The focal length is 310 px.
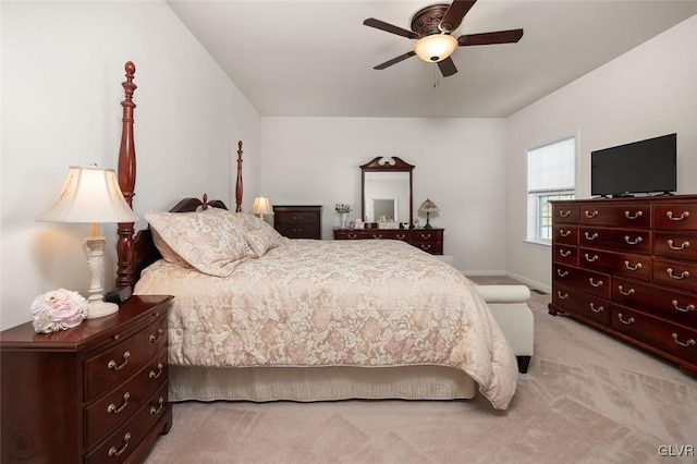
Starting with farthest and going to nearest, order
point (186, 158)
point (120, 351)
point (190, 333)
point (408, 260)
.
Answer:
point (186, 158) > point (408, 260) > point (190, 333) > point (120, 351)

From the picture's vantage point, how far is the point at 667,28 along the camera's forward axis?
2.69 metres

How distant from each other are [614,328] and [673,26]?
263cm

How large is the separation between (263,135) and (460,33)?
11.2ft

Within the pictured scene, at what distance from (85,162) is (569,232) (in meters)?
3.87

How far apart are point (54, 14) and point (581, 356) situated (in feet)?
12.5

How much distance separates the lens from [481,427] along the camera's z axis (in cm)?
158

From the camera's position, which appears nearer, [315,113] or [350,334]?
[350,334]

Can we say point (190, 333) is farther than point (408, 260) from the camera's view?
No

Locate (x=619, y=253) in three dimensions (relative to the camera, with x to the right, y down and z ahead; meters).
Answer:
(2.24, 0.18, 2.56)

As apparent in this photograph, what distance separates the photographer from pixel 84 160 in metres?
1.60

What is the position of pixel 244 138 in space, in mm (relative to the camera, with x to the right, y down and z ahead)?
(-1406, -1259, 4180)

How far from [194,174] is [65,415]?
2171 mm

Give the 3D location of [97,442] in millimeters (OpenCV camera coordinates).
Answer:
(-854, 717, 1052)

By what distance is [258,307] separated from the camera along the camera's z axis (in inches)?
63.4

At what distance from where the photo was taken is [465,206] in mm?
5348

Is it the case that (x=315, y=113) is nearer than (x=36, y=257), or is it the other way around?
(x=36, y=257)

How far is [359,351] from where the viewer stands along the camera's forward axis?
64.2 inches

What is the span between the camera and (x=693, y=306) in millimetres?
2035

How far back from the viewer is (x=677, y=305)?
213 cm

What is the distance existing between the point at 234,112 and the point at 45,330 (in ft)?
10.9

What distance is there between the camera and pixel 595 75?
3457mm

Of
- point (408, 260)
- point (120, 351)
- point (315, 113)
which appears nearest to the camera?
point (120, 351)
